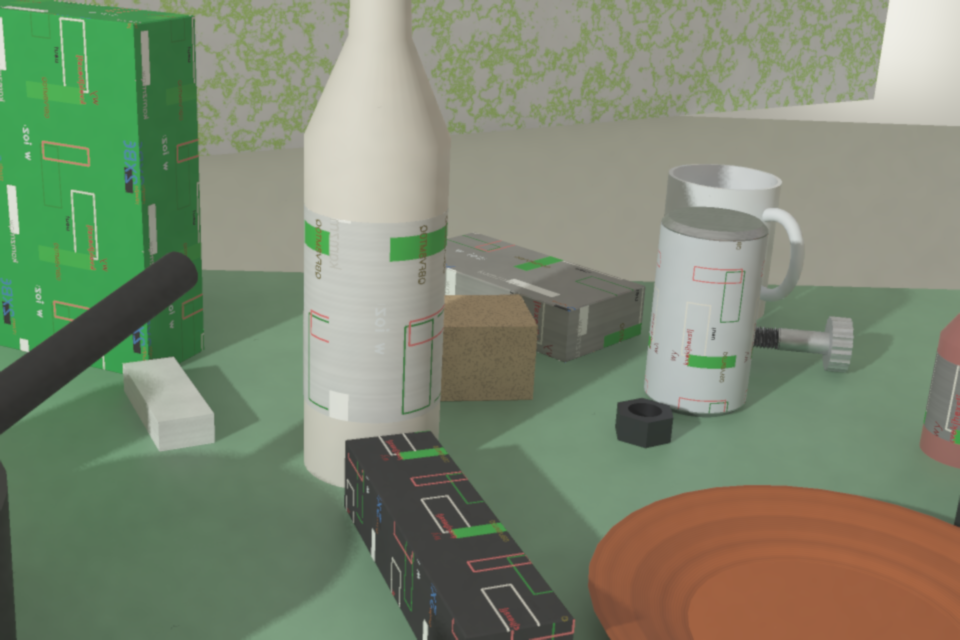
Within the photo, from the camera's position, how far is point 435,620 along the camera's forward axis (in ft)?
1.684

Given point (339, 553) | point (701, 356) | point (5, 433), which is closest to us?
point (339, 553)

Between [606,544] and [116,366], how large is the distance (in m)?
0.373

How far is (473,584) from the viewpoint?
0.514m

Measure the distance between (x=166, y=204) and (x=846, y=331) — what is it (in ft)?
1.513

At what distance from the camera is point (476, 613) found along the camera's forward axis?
0.494 metres

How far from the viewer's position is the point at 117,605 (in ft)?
1.823

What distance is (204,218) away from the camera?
3335 millimetres

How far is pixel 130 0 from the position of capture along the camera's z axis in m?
3.740

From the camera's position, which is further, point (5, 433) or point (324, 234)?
point (5, 433)

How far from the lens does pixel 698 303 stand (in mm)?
754

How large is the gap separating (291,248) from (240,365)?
232.4 centimetres

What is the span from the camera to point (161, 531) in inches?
24.34

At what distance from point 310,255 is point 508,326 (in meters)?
0.173

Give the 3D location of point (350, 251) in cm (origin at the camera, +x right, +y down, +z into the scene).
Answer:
(-6.5, -3.5, 62.4)

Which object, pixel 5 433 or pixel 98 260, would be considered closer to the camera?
pixel 5 433

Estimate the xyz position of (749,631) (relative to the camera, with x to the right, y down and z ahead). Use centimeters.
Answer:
(12.1, 14.0, 55.4)
